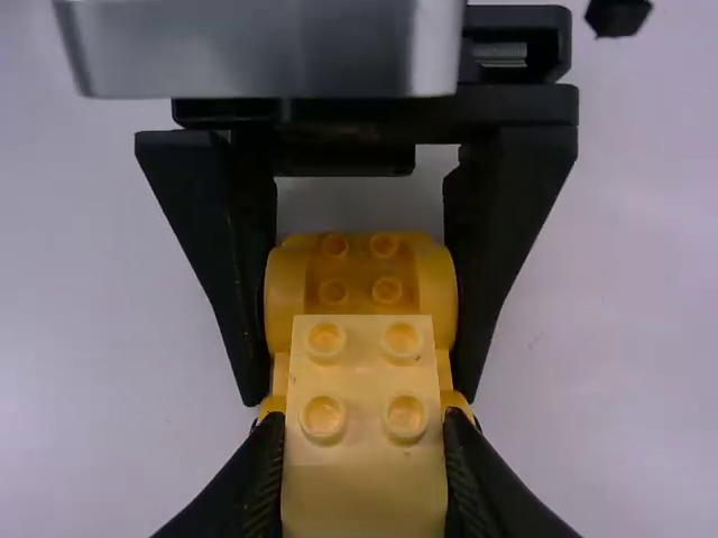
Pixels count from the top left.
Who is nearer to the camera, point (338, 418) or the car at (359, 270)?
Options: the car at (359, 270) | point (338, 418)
point (338, 418)
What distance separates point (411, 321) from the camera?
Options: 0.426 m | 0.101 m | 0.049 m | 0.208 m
0.101 m
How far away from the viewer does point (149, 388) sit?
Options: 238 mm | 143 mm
143 mm
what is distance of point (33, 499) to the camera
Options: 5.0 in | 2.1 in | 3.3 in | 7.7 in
5.0 in
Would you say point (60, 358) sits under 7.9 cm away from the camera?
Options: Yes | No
No
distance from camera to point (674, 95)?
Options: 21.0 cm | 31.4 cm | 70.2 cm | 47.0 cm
21.0 cm
